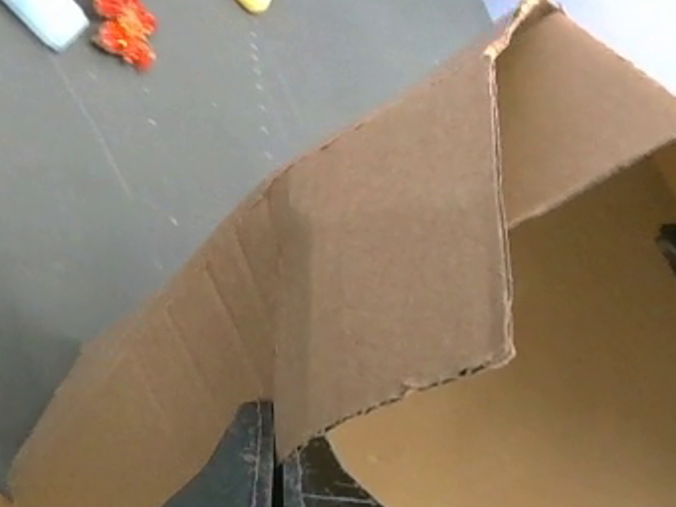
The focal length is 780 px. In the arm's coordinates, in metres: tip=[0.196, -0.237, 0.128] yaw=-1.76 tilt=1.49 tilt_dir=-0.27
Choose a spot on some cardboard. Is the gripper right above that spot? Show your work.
Cardboard: at (449, 296)
Spot straight below the gripper: (129, 489)
Offset right in the image ≈ -0.017 m (as if seen from straight overhead; perspective puts the point's pixel right of the landing spot)
Offset up in the image ≈ -0.005 m (as if seen from straight overhead; perspective puts the point's pixel above the landing spot)
Image right, in the arm's axes = (cos(yaw), sin(yaw)) = (cos(-1.76), sin(-1.76)) = (-0.188, -0.982)
Image up, in the arm's axes = (-sin(yaw), cos(yaw)) = (0.982, -0.188)
Move = offset right × image right + offset up × image up = -0.017 × (-0.188, -0.982) + (-0.005) × (0.982, -0.188) = (-0.002, 0.018) m
Goal = tip + move = (0.196, -0.237) + (-0.002, 0.018) = (0.194, -0.219) m
Length of the move = √((-0.002)² + 0.018²) = 0.018 m
Lined up (within 0.02 m)? 0.018 < 0.02, so yes
